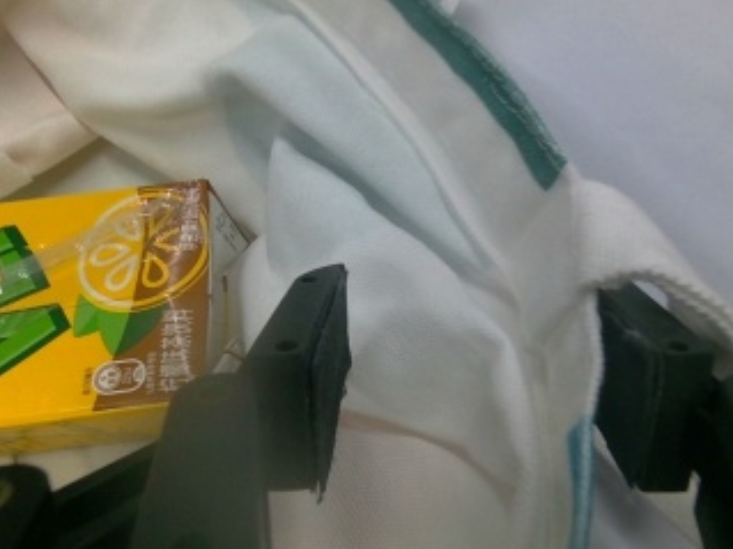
<question>Measure the straight-line distance from pixel (x=217, y=187) to pixel (x=143, y=138). Answer in mm.</question>
<answer>34</answer>
<question>Of the carton located at (x=65, y=308) and pixel (x=132, y=476), is the latter farther from the camera? Return a boolean.</question>
<answer>False</answer>
<question>how far apart the carton located at (x=65, y=308) and pixel (x=106, y=72)
Answer in mm.</question>
<answer>100</answer>
<question>Depth reading at pixel (x=217, y=187) (mm)?</question>
<answer>172</answer>
<question>How far back from the lens is pixel (x=612, y=74) (mm)?</question>
<answer>188</answer>
